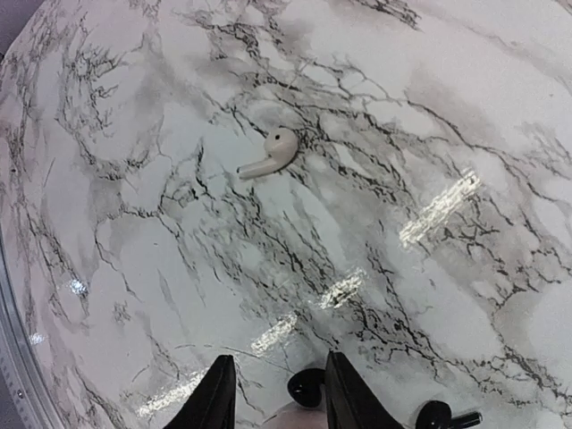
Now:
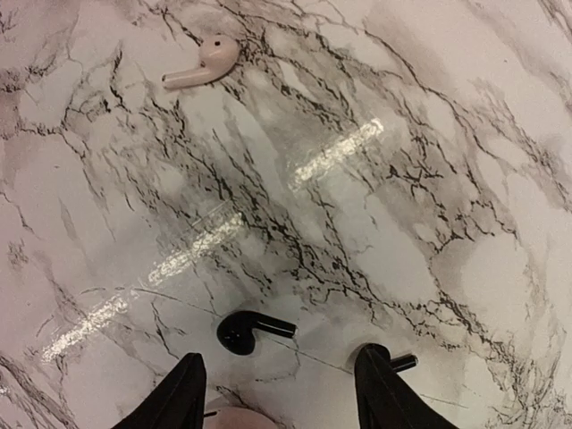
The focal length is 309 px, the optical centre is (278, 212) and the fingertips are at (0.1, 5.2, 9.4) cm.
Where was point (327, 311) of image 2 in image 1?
[390, 369]
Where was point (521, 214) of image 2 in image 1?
out of view
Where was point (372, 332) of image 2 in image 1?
[435, 389]
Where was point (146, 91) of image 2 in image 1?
[225, 181]
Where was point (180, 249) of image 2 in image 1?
[259, 314]
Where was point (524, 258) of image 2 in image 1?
out of view
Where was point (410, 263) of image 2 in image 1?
[471, 320]
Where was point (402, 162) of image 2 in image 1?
[456, 223]
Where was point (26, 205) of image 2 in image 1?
[130, 273]
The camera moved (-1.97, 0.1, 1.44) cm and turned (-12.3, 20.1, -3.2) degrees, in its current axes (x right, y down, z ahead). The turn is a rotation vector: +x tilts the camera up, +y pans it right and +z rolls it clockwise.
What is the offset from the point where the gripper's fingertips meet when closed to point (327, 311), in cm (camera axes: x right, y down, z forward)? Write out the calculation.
Match in image 1: (390, 369)
Lens distortion: too large to triangulate
Depth: about 12.2 cm
Right of the camera: about 2.0 cm
Down from the camera: about 4.1 cm
From the fingertips = (right, down, depth) - fingertips = (2.0, 4.1, 12.2) - (0.1, 5.2, 9.4) = (1.9, -1.1, 2.8) cm
Between the fingers? no
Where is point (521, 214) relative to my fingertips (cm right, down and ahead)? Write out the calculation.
Match in image 1: out of view, so can't triangulate
Depth: about 12.2 cm
Right of the camera: about 12.3 cm
Down from the camera: about 0.1 cm
From the fingertips = (right, down, depth) - fingertips = (12.3, 0.1, 12.2) - (0.1, 5.2, 9.4) = (12.2, -5.1, 2.8) cm
Between the fingers? no
